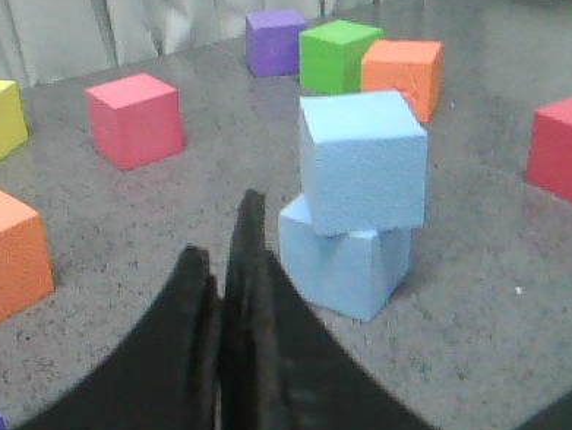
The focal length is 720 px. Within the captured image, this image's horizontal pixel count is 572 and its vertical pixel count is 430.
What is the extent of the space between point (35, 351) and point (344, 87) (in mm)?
420

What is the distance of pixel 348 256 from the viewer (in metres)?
0.41

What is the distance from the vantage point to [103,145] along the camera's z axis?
0.62 meters

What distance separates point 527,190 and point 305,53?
290 mm

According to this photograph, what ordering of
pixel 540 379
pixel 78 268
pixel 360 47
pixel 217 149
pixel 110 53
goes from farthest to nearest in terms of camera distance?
pixel 110 53 > pixel 360 47 > pixel 217 149 > pixel 78 268 > pixel 540 379

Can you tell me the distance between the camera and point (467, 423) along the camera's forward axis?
364 mm

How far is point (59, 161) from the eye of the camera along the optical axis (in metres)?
0.63

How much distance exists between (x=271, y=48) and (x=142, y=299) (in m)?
0.40

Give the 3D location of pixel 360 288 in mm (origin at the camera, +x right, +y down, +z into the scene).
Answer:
(42, 41, 419)

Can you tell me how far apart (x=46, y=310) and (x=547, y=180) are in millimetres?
363

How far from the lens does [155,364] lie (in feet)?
0.27

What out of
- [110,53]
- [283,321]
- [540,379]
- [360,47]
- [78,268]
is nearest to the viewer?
[283,321]

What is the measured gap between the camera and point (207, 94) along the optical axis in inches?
29.49

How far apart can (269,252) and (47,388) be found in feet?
1.03

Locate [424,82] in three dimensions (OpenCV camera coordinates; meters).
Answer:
(0.124, -0.118, 0.644)

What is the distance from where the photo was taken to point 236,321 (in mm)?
118

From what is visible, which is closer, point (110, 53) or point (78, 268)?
point (78, 268)

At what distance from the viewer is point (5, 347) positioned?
420 mm

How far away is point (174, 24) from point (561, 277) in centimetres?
58.6

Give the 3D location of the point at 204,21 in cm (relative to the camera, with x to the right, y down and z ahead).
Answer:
(-10.4, -24.7, 89.3)

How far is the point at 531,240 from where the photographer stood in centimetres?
49.3

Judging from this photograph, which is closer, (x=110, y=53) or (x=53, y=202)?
(x=53, y=202)

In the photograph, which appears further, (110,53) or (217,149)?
(110,53)
